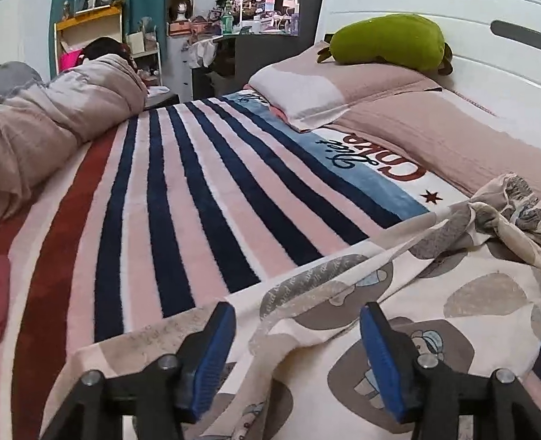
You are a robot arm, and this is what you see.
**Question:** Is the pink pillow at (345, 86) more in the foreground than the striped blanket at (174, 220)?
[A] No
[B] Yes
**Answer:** A

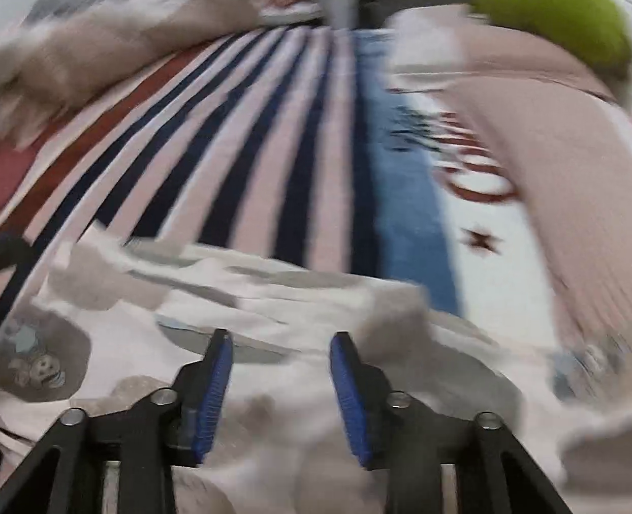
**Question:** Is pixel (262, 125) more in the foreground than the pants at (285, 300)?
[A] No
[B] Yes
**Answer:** A

